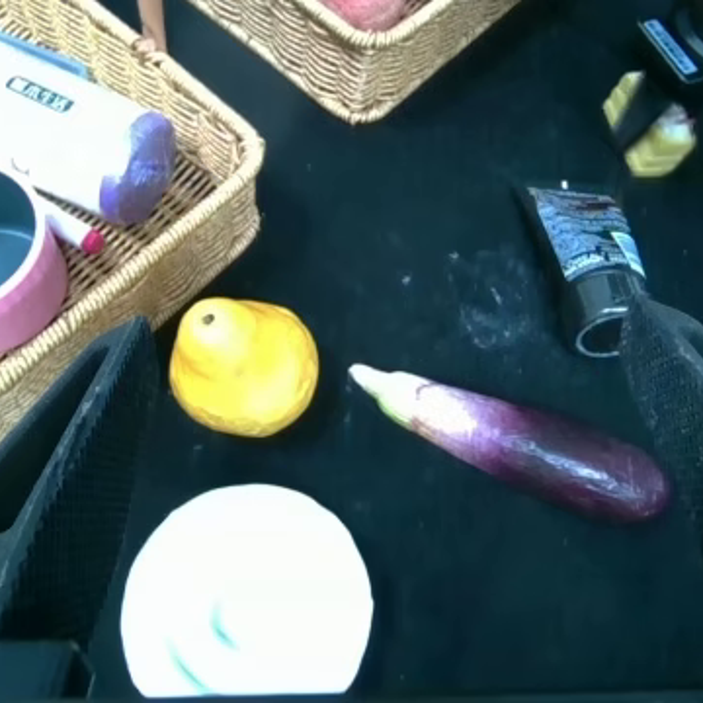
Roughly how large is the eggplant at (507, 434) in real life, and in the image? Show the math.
Real size ≈ 17.1 cm
Edge pixels: (355, 365), (664, 507)
Apparent size = √((664 − 355)² + (507 − 365)²) = 340 px
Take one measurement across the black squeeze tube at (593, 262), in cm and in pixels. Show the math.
Real size ≈ 5.1 cm
Edge pixels: (549, 277), (635, 249)
Apparent size = √((635 − 549)² + (277 − 249)²) = 90 px
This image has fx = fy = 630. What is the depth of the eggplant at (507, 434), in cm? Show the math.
Distance = focal length × real size / apparent size = 630 × 17.1 / 340 = 31.7 cm
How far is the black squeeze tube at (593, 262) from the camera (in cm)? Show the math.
Distance = focal length × real size / apparent size = 630 × 5.1 / 90 = 35.7 cm
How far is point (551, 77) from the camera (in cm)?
46.5
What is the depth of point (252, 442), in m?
0.332
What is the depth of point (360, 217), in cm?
39.6
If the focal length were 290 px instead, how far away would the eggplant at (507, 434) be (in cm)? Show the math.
Distance = focal length × real size / apparent size = 290 × 17.1 / 340 = 14.6 cm
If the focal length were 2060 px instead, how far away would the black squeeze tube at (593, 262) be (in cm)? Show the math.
Distance = focal length × real size / apparent size = 2060 × 5.1 / 90 = 116.7 cm
